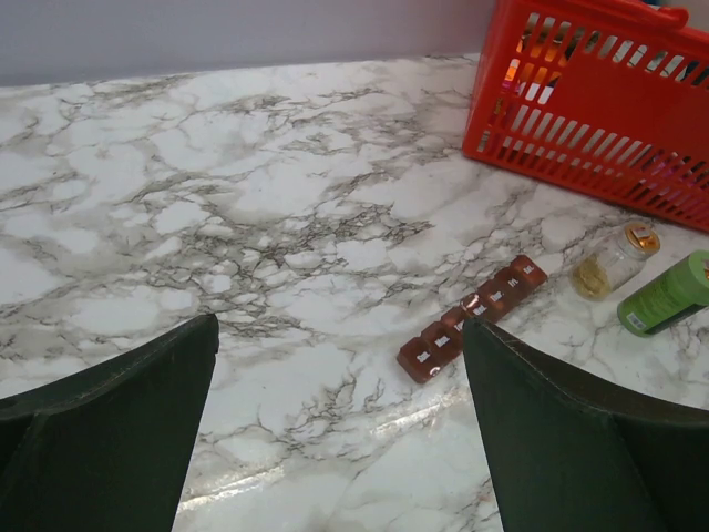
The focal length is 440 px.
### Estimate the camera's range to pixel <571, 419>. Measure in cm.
7.4 cm

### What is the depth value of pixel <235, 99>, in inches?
23.3 in

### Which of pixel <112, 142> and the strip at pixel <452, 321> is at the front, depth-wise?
The strip at pixel <452, 321>

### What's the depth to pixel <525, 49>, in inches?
17.3 in

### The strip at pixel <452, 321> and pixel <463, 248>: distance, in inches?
4.5 in

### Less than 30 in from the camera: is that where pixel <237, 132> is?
Yes

